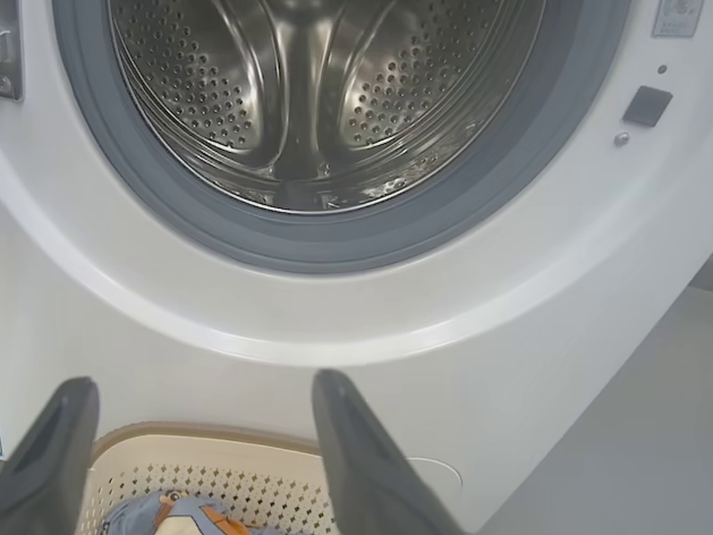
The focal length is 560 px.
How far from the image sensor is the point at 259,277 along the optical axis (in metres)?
0.414

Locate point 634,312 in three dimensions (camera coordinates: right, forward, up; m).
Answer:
(0.191, 0.447, -0.033)

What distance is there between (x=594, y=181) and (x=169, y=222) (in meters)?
0.278

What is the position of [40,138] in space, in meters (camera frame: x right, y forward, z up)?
(-0.199, 0.328, 0.084)

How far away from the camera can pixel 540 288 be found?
0.432 metres

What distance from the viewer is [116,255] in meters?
0.383

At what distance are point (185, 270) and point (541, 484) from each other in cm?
53.0

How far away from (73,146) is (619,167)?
1.137 feet

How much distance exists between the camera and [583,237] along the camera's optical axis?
0.421m

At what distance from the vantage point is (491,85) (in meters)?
0.388

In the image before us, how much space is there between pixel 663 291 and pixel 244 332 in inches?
11.61

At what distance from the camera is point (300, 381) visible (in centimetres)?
45.2

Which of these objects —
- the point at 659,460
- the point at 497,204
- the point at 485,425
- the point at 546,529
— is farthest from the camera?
the point at 659,460

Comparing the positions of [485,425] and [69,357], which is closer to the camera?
[69,357]

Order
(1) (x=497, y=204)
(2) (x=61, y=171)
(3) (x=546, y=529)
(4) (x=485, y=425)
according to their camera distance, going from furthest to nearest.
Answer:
(3) (x=546, y=529) → (4) (x=485, y=425) → (1) (x=497, y=204) → (2) (x=61, y=171)

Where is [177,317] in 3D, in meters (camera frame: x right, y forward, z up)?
(-0.136, 0.416, -0.040)

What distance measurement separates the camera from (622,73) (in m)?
0.366

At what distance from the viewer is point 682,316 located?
1239 mm

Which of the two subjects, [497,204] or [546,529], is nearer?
[497,204]

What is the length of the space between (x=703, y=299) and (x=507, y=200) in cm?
112.2

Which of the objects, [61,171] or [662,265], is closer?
[61,171]

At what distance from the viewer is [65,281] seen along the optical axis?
1.216 ft

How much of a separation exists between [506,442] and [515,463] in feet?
0.105
